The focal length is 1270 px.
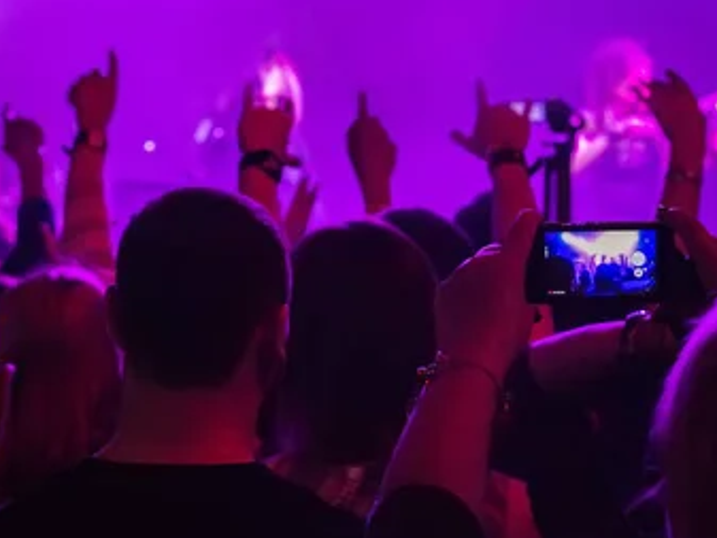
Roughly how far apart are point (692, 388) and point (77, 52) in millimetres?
10610

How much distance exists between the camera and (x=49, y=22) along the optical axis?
11.1 metres

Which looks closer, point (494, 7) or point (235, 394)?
point (235, 394)

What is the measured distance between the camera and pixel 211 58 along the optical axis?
1136 cm

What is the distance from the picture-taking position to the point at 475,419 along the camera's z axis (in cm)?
115

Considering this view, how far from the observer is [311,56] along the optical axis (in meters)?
11.4

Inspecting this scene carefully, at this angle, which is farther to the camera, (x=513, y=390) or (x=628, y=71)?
(x=628, y=71)

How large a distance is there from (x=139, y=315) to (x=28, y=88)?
9.96 meters

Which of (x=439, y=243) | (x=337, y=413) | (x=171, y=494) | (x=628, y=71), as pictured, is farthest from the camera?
(x=628, y=71)

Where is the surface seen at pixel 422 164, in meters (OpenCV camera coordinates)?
(0.56, -0.92, 11.23)

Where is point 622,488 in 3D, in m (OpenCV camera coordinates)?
(0.37, 0.31, 1.79)

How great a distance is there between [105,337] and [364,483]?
59 cm

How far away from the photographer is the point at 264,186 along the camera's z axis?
2.90m

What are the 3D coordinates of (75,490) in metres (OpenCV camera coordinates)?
(-0.31, 0.25, 1.47)

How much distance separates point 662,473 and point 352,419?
741 mm

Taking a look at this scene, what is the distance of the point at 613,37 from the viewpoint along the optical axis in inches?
423

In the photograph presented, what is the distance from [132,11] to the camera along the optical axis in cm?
1116

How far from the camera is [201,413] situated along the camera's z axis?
157 cm

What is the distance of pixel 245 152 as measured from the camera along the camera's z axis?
118 inches

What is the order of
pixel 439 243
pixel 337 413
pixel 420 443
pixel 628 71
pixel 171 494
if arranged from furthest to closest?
pixel 628 71 → pixel 439 243 → pixel 337 413 → pixel 171 494 → pixel 420 443

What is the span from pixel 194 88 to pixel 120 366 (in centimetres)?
944

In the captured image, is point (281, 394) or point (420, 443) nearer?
point (420, 443)

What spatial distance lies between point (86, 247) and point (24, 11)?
335 inches
